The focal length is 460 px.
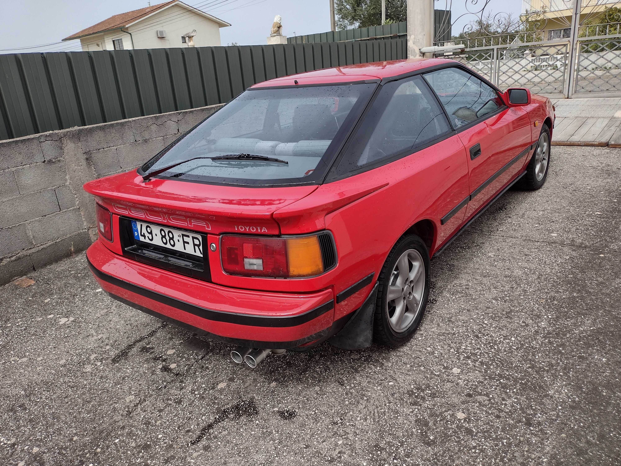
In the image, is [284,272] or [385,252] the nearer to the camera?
[284,272]

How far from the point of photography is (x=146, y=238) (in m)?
2.31

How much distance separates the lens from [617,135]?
677 cm

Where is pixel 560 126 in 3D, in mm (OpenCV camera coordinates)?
(4226, -1792, 7812)

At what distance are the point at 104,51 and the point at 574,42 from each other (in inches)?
373

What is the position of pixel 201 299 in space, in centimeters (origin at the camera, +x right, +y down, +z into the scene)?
(-48, 29, 205)

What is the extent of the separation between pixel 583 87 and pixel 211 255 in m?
11.3

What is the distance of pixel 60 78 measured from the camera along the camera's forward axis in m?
4.54

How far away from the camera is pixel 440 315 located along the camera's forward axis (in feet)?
9.57

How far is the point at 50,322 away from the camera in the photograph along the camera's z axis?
3.36 meters

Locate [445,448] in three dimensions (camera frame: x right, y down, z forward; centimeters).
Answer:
(57, 91, 195)

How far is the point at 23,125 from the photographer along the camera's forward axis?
14.1ft

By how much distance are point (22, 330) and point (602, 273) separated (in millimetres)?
4091

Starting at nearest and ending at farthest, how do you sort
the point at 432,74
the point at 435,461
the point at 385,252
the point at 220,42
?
the point at 435,461 → the point at 385,252 → the point at 432,74 → the point at 220,42

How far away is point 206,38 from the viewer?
38.4 m

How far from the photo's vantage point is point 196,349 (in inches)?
111

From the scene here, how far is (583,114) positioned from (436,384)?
26.6ft

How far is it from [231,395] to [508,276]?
6.91ft

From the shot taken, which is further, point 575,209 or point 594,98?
point 594,98

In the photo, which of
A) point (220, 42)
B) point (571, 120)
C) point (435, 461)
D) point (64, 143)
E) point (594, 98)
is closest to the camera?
point (435, 461)

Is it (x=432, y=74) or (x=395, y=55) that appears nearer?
(x=432, y=74)

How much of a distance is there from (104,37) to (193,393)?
40.3m

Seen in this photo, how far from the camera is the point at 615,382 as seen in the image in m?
2.20
